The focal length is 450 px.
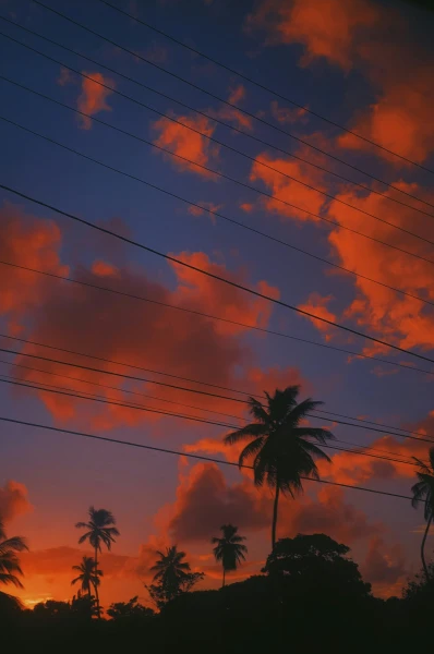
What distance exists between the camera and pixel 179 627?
15475 millimetres

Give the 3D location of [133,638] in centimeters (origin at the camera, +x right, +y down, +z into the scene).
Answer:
(-279, 1032, 1486)

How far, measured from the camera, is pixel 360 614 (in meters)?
17.3

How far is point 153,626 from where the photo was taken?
51.1ft

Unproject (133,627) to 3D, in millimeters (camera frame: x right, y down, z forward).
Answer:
(-2901, 10370, 15468)

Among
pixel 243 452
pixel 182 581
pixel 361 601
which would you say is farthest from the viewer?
pixel 182 581

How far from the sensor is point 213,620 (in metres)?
16.2

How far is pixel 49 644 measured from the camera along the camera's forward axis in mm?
13761

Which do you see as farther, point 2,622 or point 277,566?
point 277,566

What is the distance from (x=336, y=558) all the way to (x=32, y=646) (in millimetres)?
14062

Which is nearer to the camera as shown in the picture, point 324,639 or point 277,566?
point 324,639

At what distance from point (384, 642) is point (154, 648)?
28.4 ft

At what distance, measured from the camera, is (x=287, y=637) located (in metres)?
16.0

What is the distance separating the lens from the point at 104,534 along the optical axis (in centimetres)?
5194

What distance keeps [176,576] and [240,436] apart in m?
36.1

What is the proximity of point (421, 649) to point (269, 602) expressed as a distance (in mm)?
6023

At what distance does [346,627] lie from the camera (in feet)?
54.3

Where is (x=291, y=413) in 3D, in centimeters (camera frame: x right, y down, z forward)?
(457, 534, 2777)

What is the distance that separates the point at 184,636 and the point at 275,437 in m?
13.2

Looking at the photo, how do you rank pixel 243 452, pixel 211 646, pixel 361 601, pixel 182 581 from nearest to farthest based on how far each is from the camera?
pixel 211 646 < pixel 361 601 < pixel 243 452 < pixel 182 581

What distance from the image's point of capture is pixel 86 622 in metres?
15.0

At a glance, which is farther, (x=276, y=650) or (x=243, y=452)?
(x=243, y=452)

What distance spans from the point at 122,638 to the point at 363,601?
9.37 m
